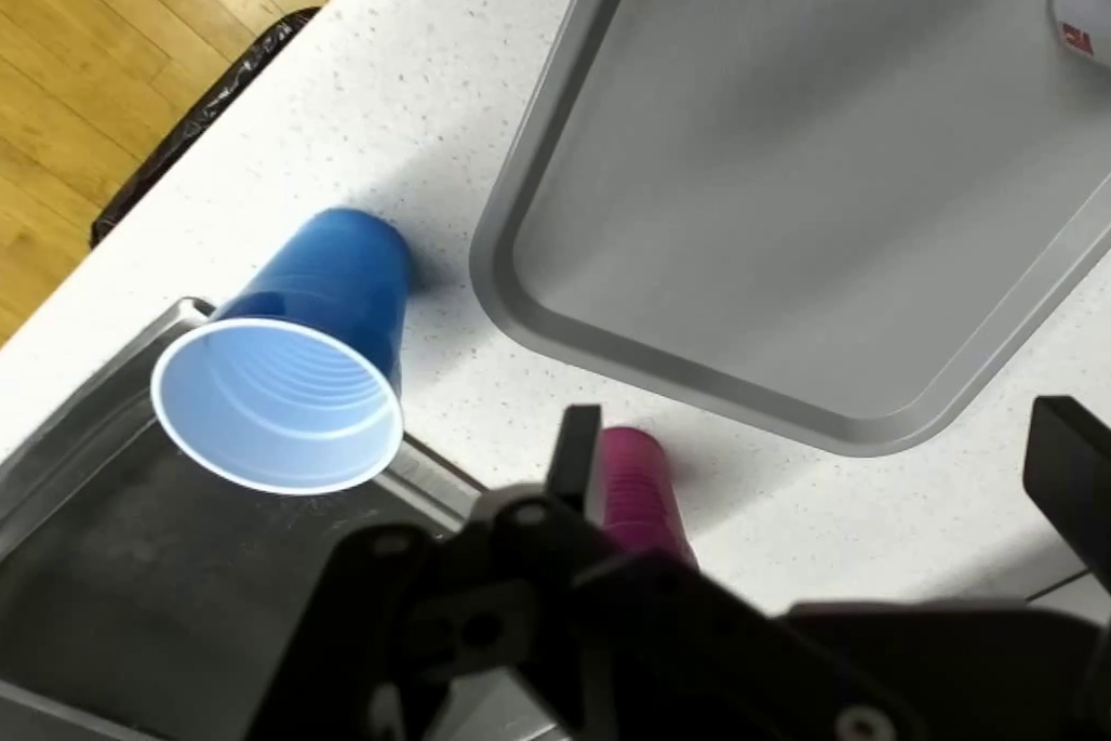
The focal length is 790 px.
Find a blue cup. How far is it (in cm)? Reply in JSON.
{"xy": [278, 380], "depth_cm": 36.7}
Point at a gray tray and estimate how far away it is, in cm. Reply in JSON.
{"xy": [826, 176], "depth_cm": 39.9}
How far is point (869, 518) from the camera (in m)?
0.56
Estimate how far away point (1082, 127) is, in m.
0.39
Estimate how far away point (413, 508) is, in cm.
52.4
